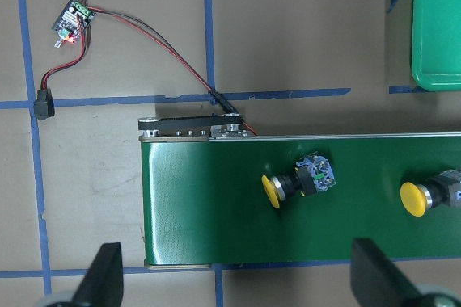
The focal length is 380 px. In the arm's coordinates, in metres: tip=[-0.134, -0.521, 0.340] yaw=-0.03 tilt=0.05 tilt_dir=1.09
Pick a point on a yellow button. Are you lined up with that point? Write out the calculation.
Yellow button: pixel (413, 198)
Where the gripper would land: (212, 147)
Error right in the picture ~ 0.227 m
Error up in the picture ~ -0.061 m
Picture right, in the arm's axes = (cos(yaw), sin(yaw)) = (cos(-0.03), sin(-0.03)) = (1.000, -0.030)
Picture up, in the arm's axes = (-sin(yaw), cos(yaw)) = (0.030, 1.000)
Move = error right * picture right + error up * picture up = 0.227 * (1.000, -0.030) + (-0.061) * (0.030, 1.000) = (0.225, -0.068) m
Goal = tip + move = (-0.134, -0.521) + (0.225, -0.068) = (0.091, -0.589) m
Length of the move = sqrt(0.225**2 + (-0.068)**2) = 0.235 m
Lined up (within 0.02 m)? 0.235 >= 0.02, so no
